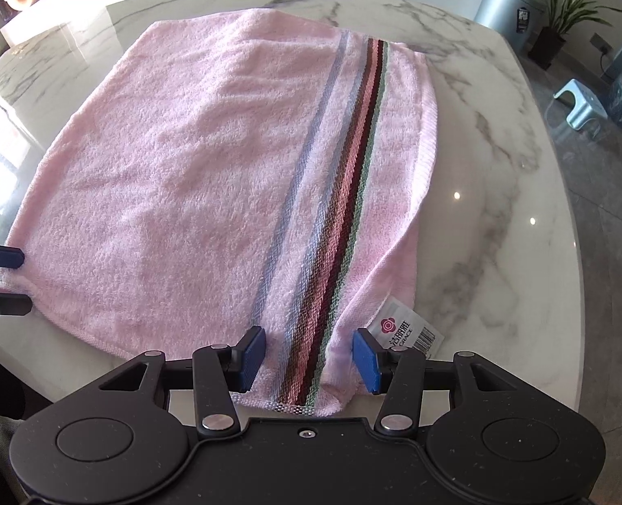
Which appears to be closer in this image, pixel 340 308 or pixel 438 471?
pixel 438 471

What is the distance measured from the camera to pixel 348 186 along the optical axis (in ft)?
0.507

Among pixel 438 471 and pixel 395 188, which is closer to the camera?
pixel 438 471

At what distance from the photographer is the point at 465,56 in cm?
25.8

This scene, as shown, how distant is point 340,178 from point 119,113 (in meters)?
0.162

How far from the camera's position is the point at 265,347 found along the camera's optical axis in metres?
0.127

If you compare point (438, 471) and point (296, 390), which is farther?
point (296, 390)

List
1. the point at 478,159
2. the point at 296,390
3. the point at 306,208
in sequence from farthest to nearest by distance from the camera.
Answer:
the point at 478,159
the point at 306,208
the point at 296,390

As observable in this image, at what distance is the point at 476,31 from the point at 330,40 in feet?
0.874

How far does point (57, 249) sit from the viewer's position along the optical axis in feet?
0.433

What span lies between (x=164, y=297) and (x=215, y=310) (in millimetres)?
27

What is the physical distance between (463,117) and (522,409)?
0.242 metres

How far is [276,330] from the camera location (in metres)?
0.130

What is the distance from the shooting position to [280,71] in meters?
0.180

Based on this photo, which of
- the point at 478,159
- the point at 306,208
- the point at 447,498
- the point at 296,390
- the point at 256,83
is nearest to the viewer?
the point at 447,498

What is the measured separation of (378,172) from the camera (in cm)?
15.9

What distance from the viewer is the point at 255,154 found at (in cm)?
15.9

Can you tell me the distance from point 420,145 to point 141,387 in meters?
0.178

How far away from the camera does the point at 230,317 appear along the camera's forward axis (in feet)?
0.430

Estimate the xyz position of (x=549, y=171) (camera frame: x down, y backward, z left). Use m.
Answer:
(-0.078, -0.213, -0.223)

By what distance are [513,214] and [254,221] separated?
0.614 feet

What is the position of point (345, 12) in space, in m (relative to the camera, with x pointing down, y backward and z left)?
(-0.276, -0.267, -0.040)

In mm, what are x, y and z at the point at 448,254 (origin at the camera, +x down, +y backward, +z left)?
(1, -178, -87)
